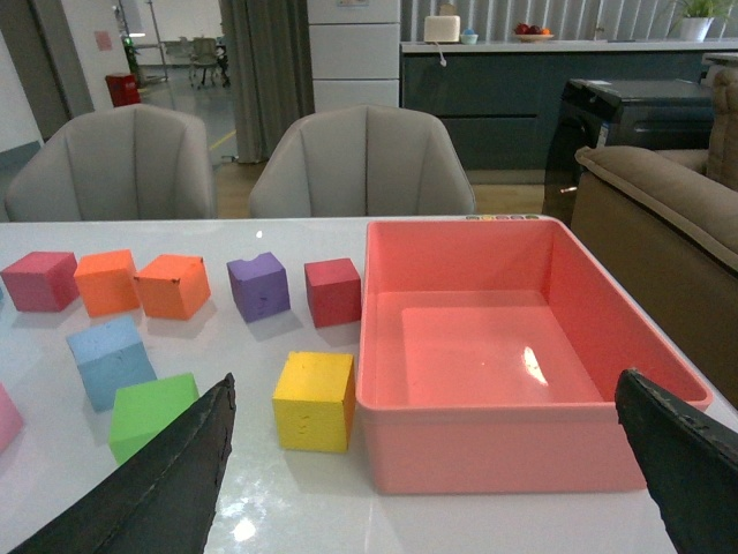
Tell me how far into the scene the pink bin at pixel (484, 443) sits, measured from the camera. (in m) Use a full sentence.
The pink bin at pixel (484, 443) sits 0.330 meters from the camera.

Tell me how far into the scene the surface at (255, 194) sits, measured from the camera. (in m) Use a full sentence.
The surface at (255, 194) sits 0.961 meters from the camera.

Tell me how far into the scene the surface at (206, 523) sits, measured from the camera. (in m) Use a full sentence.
The surface at (206, 523) sits 0.086 meters from the camera.

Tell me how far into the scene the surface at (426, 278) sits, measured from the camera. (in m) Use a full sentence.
The surface at (426, 278) sits 0.630 meters from the camera.

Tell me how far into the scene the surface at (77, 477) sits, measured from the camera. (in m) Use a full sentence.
The surface at (77, 477) sits 0.390 meters from the camera.

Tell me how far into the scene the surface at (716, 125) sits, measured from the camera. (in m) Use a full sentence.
The surface at (716, 125) sits 1.395 meters from the camera.

